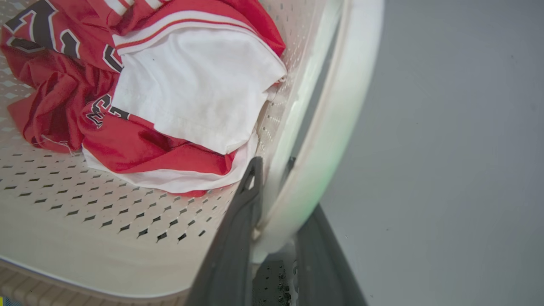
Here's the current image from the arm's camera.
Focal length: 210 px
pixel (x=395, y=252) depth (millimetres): 386
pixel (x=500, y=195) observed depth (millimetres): 380
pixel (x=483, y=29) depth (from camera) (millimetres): 379
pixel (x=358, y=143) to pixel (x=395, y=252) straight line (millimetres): 220
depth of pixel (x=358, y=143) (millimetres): 382
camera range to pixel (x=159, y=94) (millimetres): 193
